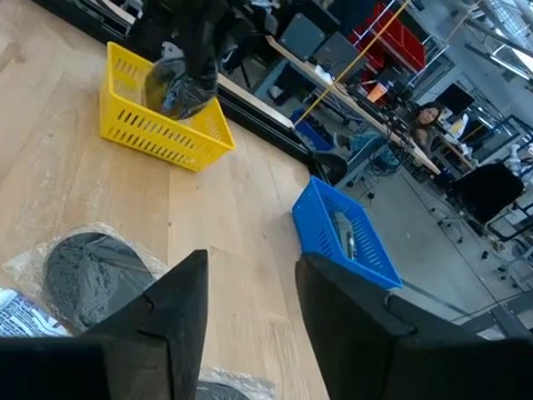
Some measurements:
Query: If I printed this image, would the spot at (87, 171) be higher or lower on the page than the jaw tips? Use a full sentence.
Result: The spot at (87, 171) is higher in the image.
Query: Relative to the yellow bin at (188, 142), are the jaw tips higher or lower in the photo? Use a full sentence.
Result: In the photo, the jaw tips appear lower than the yellow bin at (188, 142).
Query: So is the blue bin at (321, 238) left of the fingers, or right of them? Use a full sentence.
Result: In the photo, the blue bin at (321, 238) is found to the right of the gripper.
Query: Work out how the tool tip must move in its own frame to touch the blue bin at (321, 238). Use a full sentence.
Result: It's 114 mm to the right, 137 mm down and 300 mm forward.
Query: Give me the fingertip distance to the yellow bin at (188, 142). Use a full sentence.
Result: The Euclidean distance from the gripper fingertips to the yellow bin at (188, 142) is 297 mm.
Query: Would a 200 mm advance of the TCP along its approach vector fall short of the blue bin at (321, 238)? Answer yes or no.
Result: Yes
